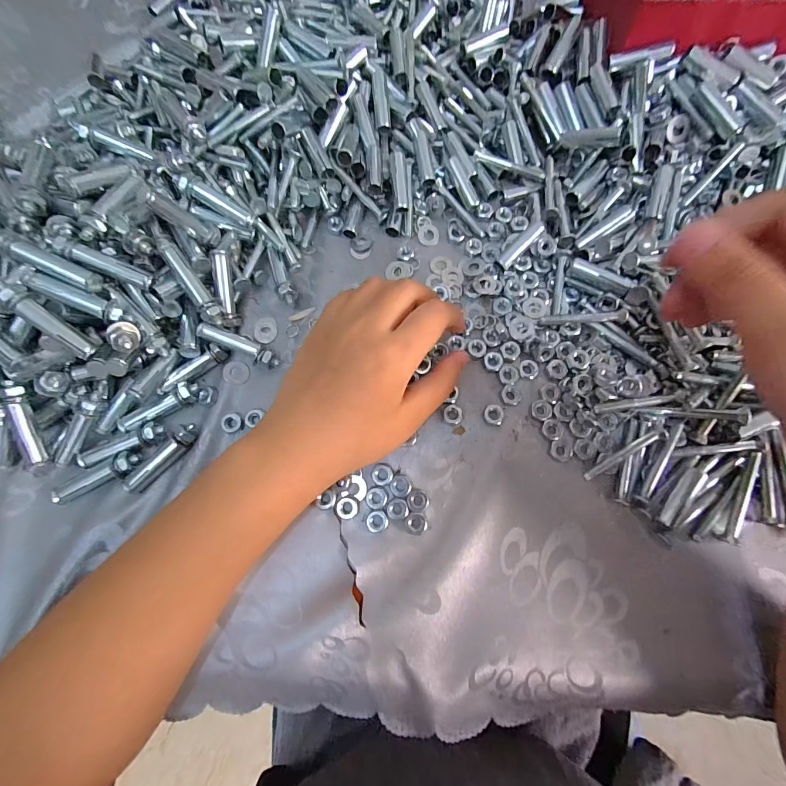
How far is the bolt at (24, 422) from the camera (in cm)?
22.5
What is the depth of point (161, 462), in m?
0.23
